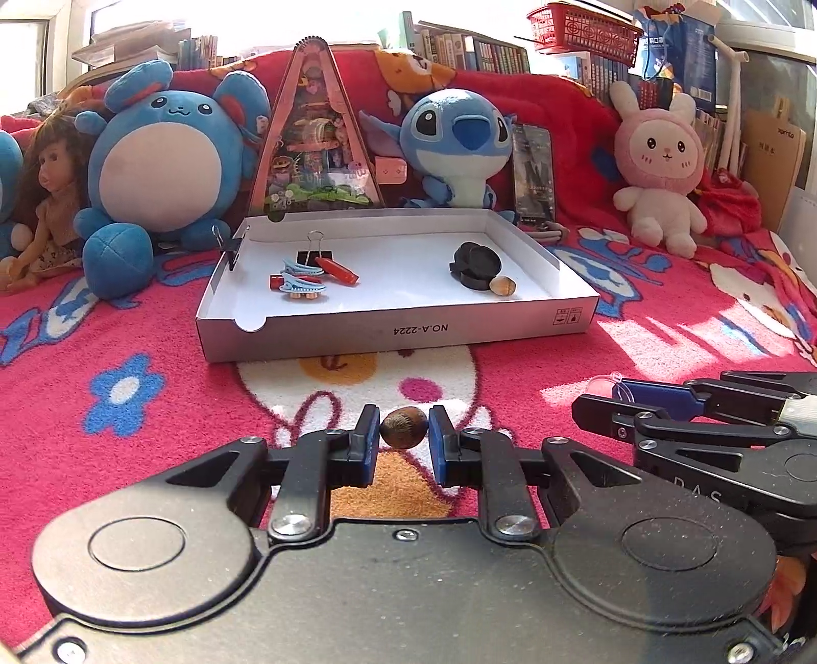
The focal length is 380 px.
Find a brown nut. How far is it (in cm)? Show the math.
Pixel: (403, 428)
Opposite edges: (395, 409), (414, 446)
Size in the image = √((414 - 395)² + (446 - 409)²) = 42 px
Real size ≈ 1.6 cm
Depth = focal length · real size / size in the image = 380 · 1.6 / 42 = 14.5 cm
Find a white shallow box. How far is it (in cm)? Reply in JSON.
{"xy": [399, 327], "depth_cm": 24.9}
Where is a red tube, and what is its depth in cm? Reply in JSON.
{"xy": [336, 270], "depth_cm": 33.3}
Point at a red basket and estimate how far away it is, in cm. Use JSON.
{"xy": [582, 25], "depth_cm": 46.7}
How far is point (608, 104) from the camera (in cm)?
54.0
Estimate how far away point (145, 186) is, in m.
0.32
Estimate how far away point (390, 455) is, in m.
0.19
